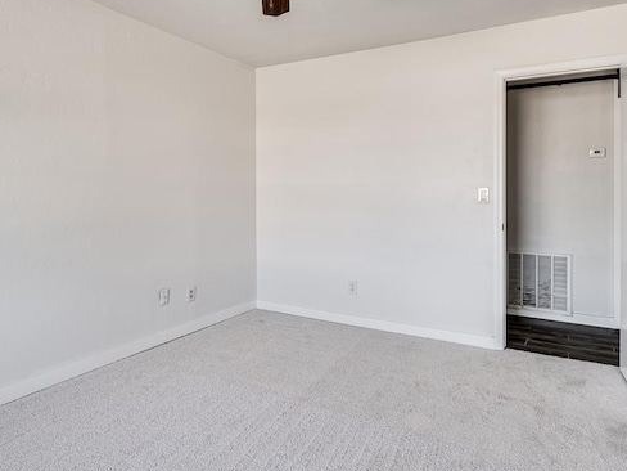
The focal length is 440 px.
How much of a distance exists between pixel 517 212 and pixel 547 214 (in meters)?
0.25

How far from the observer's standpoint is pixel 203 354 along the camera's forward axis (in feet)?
10.2

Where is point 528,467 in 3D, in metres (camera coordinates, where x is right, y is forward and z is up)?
(0.88, 1.88, -0.94)

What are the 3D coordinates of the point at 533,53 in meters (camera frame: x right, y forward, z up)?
(1.53, 2.99, 1.26)

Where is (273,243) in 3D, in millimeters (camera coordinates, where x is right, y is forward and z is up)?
(-387, 4193, -73)

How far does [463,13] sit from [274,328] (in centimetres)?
271

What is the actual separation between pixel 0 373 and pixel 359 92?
3.10 meters

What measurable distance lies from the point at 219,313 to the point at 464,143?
8.00 ft

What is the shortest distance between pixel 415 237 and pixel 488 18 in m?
1.64

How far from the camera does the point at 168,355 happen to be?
307cm

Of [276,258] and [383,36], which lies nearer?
[383,36]

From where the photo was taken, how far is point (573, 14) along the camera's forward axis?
2.84 m

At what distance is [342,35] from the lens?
3.19m

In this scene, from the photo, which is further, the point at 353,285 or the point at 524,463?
the point at 353,285

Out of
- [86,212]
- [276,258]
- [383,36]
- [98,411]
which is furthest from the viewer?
[276,258]

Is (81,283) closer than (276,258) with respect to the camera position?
Yes

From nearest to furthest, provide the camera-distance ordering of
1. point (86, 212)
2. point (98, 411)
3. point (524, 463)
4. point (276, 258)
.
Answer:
point (524, 463), point (98, 411), point (86, 212), point (276, 258)

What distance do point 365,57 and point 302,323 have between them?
2.31 m

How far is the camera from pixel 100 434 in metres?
2.10

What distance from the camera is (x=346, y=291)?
152 inches

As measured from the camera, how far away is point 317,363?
117 inches

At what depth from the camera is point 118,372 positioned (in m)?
2.80

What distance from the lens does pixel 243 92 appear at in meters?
4.00
